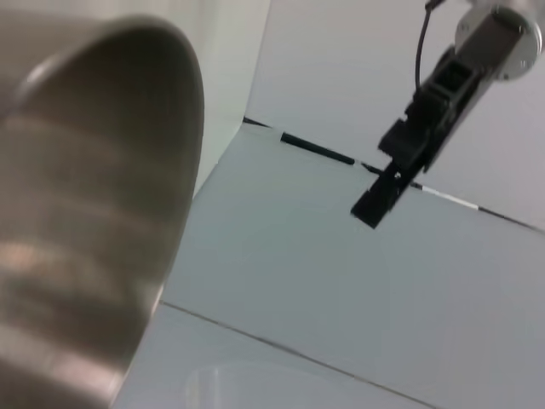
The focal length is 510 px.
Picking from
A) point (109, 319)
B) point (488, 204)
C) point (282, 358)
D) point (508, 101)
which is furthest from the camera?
point (488, 204)

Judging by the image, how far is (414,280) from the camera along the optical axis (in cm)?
69.0

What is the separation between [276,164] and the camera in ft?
2.724

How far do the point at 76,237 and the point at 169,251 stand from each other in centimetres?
5.0

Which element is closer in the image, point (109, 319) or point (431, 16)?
point (109, 319)

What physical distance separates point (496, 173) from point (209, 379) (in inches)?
21.59

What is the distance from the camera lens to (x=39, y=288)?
273mm

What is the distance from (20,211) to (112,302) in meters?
0.069

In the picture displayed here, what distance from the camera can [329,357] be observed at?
1.871 feet

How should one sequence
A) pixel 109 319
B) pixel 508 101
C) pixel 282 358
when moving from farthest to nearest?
pixel 508 101 → pixel 282 358 → pixel 109 319

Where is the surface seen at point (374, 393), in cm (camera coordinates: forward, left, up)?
(55.0, -10.2, -19.9)

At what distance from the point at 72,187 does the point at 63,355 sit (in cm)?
8.7

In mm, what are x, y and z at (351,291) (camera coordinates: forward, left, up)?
(651, -92, -109)

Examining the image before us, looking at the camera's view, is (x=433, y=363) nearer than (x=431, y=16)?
Yes

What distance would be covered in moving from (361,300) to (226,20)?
1.206ft

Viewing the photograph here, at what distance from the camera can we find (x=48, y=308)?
0.896 feet

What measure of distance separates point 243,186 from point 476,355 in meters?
0.384

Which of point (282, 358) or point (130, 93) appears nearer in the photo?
point (130, 93)

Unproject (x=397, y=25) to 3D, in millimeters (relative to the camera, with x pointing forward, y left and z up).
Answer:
(735, -168, 255)

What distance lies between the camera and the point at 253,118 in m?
0.889

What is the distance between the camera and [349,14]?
0.748 metres

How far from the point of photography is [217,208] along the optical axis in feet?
2.362

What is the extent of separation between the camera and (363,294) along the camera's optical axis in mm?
652
